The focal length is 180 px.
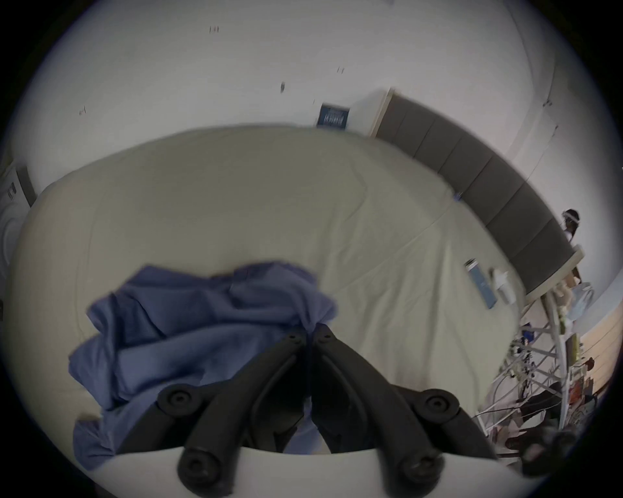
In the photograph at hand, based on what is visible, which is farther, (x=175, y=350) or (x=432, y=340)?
(x=432, y=340)

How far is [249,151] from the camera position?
1.450ft

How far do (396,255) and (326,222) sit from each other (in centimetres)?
13.9

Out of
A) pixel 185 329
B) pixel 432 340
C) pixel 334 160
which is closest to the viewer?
pixel 185 329

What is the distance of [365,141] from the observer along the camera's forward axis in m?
0.728

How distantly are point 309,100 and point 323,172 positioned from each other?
601mm

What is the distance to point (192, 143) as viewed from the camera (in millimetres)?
438

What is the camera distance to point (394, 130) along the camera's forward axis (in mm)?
774

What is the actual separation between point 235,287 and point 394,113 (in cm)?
107.7

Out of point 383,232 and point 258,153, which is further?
point 258,153

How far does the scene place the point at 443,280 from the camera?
30.3 cm

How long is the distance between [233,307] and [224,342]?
3.7 cm

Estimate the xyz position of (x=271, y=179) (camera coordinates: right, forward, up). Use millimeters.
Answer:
(-87, 371, 151)

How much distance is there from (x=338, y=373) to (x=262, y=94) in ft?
3.086

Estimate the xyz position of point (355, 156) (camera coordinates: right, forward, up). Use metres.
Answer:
(0.150, 0.568, 0.322)

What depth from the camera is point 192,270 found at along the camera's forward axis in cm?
20.9

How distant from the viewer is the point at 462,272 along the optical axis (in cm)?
33.4

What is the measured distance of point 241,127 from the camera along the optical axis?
583mm

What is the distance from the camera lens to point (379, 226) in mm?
348

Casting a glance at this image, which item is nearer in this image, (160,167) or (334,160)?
(160,167)

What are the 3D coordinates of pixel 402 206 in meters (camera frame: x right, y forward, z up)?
(0.227, 0.419, 0.109)

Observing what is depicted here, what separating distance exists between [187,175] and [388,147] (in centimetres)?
85.7

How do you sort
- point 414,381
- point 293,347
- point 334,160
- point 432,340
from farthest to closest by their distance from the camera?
point 334,160, point 432,340, point 414,381, point 293,347
